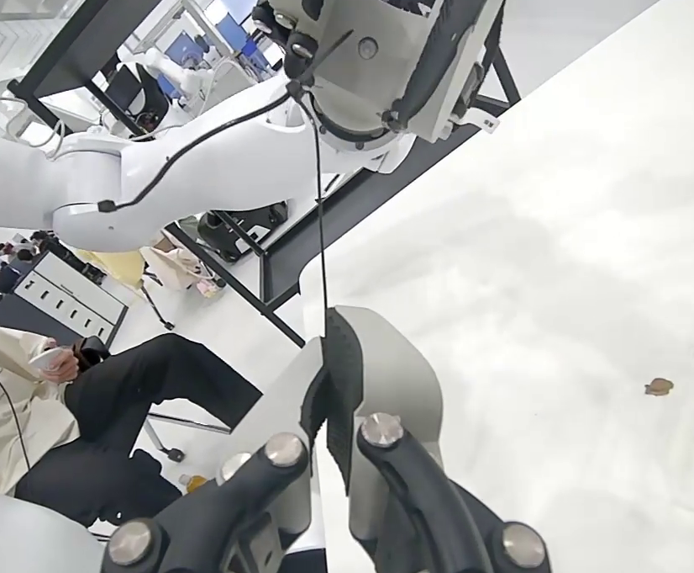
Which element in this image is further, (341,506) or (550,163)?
(550,163)

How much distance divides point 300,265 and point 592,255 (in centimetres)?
68.2

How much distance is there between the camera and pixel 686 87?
14.12 inches

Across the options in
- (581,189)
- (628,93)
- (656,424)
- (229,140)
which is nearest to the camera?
(656,424)

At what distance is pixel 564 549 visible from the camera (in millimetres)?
203

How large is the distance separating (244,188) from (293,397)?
0.935 feet

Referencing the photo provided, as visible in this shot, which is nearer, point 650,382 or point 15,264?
point 650,382

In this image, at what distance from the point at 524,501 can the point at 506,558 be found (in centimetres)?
20.4

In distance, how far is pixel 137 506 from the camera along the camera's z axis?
74.9cm

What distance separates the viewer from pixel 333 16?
0.569 ft

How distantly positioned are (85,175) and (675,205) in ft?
1.603

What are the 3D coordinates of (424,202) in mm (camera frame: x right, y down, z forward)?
(92, -101, 513)

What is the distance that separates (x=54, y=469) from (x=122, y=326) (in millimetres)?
1596

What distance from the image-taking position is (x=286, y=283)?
91.2 centimetres

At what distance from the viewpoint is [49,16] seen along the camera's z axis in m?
4.395

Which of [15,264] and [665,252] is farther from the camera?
[15,264]

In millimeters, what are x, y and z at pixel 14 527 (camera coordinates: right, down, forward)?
(-289, 208, 324)

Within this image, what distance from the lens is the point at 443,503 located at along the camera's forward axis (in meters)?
0.067

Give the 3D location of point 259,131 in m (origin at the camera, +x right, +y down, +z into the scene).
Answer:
(-0.070, -0.116, 0.315)

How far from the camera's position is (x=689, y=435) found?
202 millimetres

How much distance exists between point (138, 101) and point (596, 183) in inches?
61.13

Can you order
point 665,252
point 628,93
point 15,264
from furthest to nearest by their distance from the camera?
1. point 15,264
2. point 628,93
3. point 665,252

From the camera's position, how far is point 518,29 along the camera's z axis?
2.006 metres
